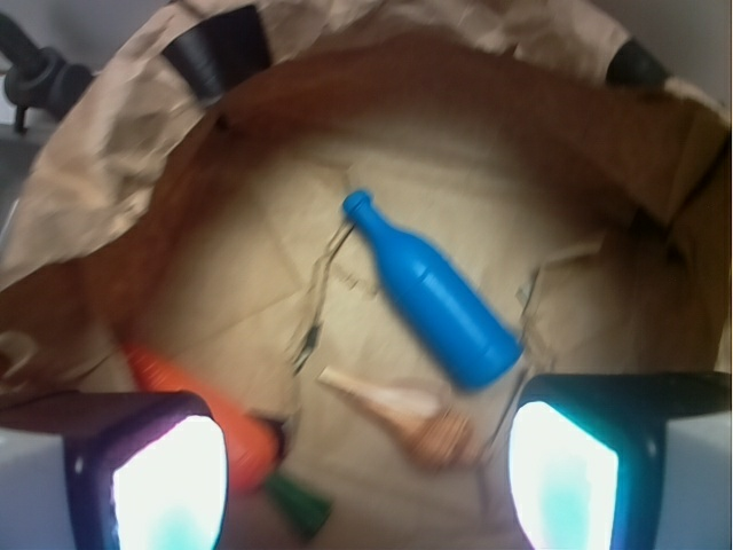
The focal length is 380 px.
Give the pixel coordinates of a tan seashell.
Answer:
(407, 415)

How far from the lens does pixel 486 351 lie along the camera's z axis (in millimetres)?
187

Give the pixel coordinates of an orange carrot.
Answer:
[243, 442]

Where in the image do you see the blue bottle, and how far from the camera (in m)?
(433, 291), 0.197 m
